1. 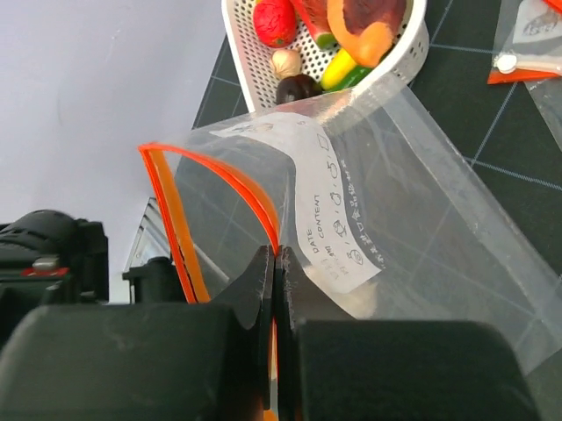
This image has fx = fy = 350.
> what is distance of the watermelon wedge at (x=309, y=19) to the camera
0.424 m or so.
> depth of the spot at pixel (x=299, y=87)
About 0.440 m from the camera.
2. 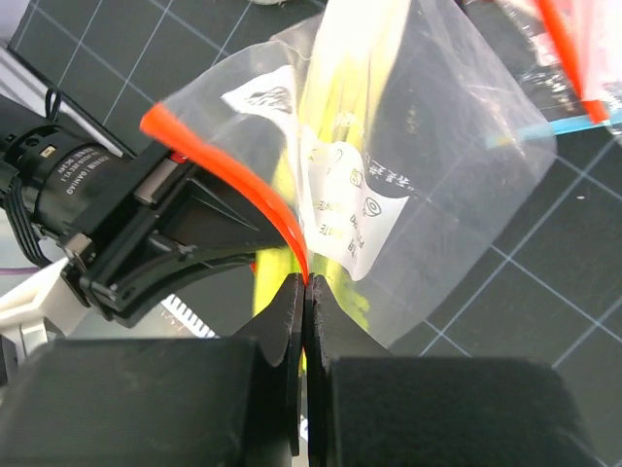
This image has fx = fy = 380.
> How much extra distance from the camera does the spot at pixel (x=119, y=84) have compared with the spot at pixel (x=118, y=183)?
The gap is 0.339 m.
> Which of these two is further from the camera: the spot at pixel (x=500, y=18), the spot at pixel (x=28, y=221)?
the spot at pixel (x=500, y=18)
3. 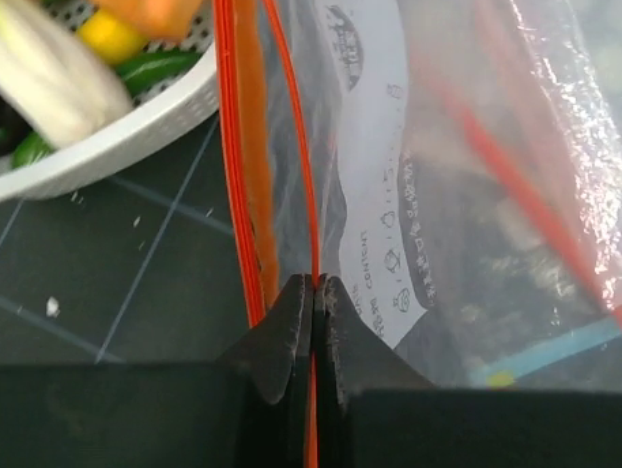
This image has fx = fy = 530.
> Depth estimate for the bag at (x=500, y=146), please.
Estimated at 0.330 m.
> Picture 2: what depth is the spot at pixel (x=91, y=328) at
0.558 m.
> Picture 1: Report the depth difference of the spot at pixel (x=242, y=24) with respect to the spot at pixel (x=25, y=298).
Around 0.361 m deeper.
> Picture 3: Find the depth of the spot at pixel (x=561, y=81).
0.334 m from the camera.
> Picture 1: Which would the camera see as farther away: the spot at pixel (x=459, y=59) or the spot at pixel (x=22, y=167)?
The spot at pixel (x=22, y=167).
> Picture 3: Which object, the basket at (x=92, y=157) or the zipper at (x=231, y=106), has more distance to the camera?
The basket is more distant.
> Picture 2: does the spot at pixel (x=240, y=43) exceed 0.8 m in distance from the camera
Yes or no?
no
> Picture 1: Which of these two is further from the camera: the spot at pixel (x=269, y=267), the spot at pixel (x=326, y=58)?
Farther: the spot at pixel (x=326, y=58)
